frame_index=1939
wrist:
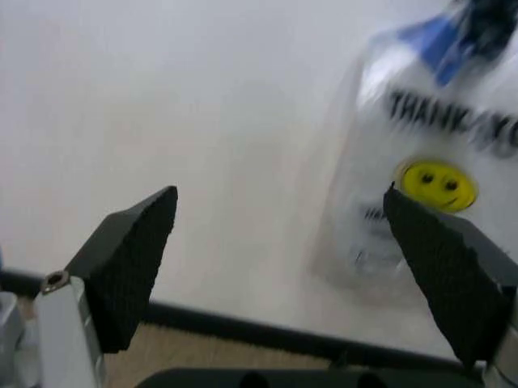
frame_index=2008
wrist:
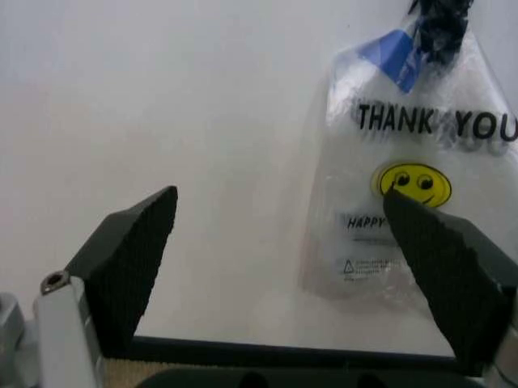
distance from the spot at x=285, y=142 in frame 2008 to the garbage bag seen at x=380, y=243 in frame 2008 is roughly 225 mm
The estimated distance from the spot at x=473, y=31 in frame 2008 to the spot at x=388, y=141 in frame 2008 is 180 mm.
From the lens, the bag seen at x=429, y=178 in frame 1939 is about 435 mm away.
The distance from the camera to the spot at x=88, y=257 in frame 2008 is 78 mm.
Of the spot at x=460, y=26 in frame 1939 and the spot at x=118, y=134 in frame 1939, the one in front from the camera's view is the spot at x=460, y=26 in frame 1939.
